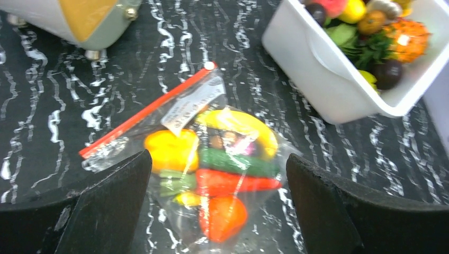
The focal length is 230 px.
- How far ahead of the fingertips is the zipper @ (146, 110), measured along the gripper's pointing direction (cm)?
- around 19.5 centimetres
